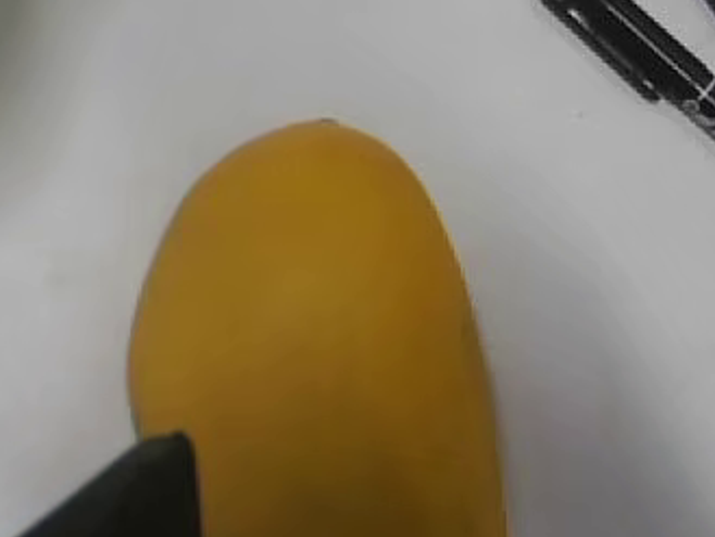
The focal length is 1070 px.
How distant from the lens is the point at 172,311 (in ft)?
0.66

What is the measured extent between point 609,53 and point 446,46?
0.04 m

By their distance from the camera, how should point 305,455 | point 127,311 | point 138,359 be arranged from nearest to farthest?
point 305,455
point 138,359
point 127,311

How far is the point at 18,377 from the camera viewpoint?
9.14 inches

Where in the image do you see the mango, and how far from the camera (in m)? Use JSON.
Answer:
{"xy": [320, 442], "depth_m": 0.184}

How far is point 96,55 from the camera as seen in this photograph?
0.798 feet

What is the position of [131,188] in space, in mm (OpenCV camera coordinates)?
(-49, -18, 240)

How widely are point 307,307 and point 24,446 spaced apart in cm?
7.8

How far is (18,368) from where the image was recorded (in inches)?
9.16

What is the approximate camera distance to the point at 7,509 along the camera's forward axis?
0.23m

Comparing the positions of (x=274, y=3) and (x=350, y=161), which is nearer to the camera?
(x=350, y=161)

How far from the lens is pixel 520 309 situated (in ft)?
0.80

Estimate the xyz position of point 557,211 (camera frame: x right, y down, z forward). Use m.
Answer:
(0.047, -0.013, 0.247)

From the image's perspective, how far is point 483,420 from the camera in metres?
0.21

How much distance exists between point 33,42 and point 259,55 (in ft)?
0.16

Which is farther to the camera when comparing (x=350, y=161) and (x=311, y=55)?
(x=311, y=55)

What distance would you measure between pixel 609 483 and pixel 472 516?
0.190 ft

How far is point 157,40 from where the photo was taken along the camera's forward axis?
245 mm
